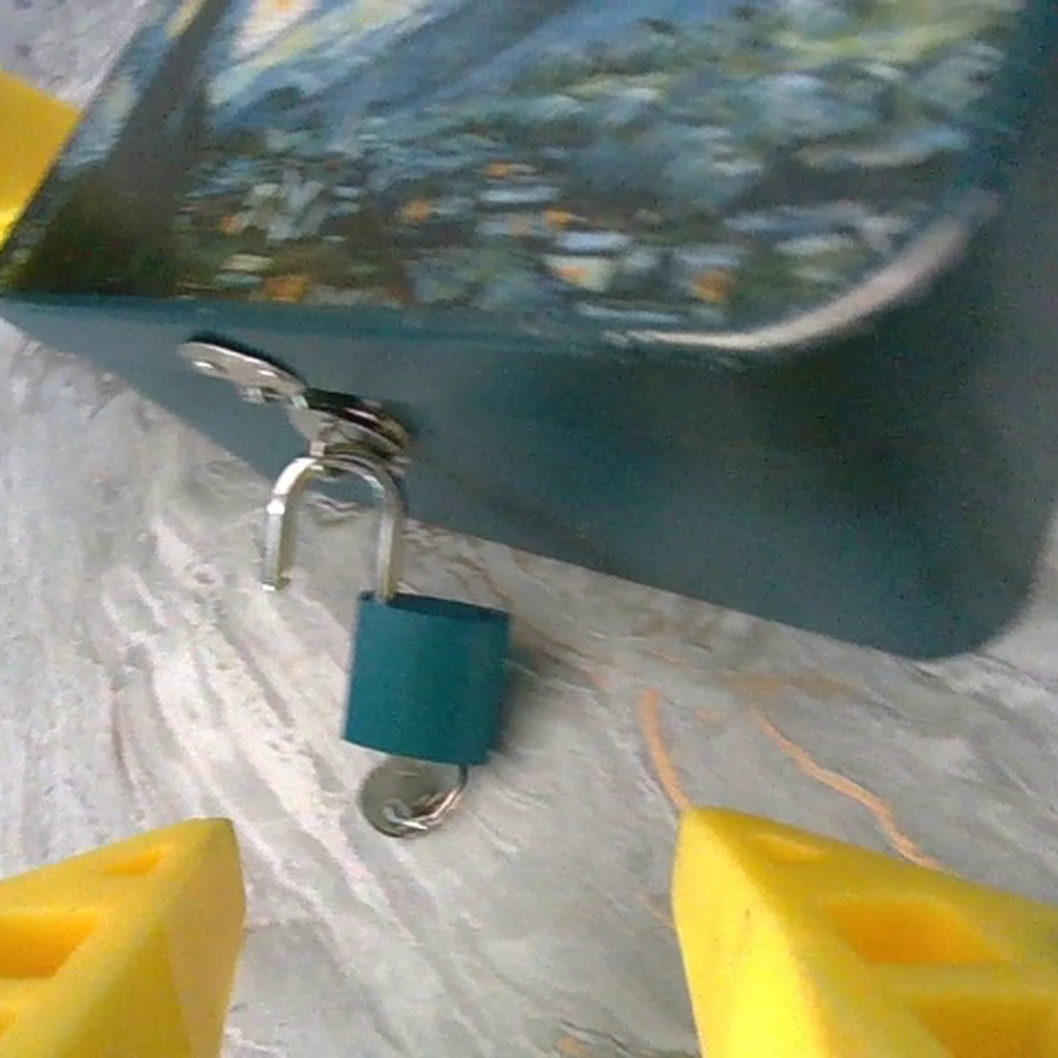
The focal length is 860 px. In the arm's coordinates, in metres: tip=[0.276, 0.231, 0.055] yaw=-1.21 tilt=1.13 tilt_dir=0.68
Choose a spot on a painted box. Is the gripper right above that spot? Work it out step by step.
Painted box: pixel (666, 441)
Where the gripper would land: (616, 912)
Gap right in the picture ≈ 0.036 m
Gap up in the picture ≈ 0.029 m
Picture right, in the arm's axes = (cos(yaw), sin(yaw)) = (cos(-1.21), sin(-1.21)) = (0.353, -0.936)
Picture up, in the arm's axes = (-sin(yaw), cos(yaw)) = (0.936, 0.353)
Move = gap right × picture right + gap up × picture up = 0.036 × (0.353, -0.936) + 0.029 × (0.936, 0.353) = (0.040, -0.023) m
Goal = tip + move = (0.276, 0.231) + (0.040, -0.023) = (0.316, 0.208) m
Length of the move = √(0.040² + (-0.023)²) = 0.046 m
Lined up (within 0.02 m)? 0.046 ≥ 0.02, so no
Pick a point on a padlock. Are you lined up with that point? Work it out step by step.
Padlock: pixel (426, 673)
Where the gripper would land: (616, 912)
Gap right in the picture ≈ -0.017 m
Gap up in the picture ≈ 0.032 m
Picture right, in the arm's axes = (cos(yaw), sin(yaw)) = (cos(-1.21), sin(-1.21)) = (0.353, -0.936)
Picture up, in the arm's axes = (-sin(yaw), cos(yaw)) = (0.936, 0.353)
Move = gap right × picture right + gap up × picture up = -0.017 × (0.353, -0.936) + 0.032 × (0.936, 0.353) = (0.024, 0.027) m
Goal = tip + move = (0.276, 0.231) + (0.024, 0.027) = (0.300, 0.258) m
Length of the move = √(0.024² + 0.027²) = 0.036 m
Lined up (within 0.02 m)? 0.036 ≥ 0.02, so no
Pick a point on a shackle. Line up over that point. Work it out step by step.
Shackle: pixel (389, 547)
Where the gripper would land: (616, 912)
Gap right in the picture ≈ -0.017 m
Gap up in the picture ≈ 0.049 m
Picture right, in the arm's axes = (cos(yaw), sin(yaw)) = (cos(-1.21), sin(-1.21)) = (0.353, -0.936)
Picture up, in the arm's axes = (-sin(yaw), cos(yaw)) = (0.936, 0.353)
Move = gap right × picture right + gap up × picture up = -0.017 × (0.353, -0.936) + 0.049 × (0.936, 0.353) = (0.040, 0.033) m
Goal = tip + move = (0.276, 0.231) + (0.040, 0.033) = (0.316, 0.264) m
Length of the move = √(0.040² + 0.033²) = 0.052 m
Already lined up (within 0.02 m)? 0.052 ≥ 0.02, so no
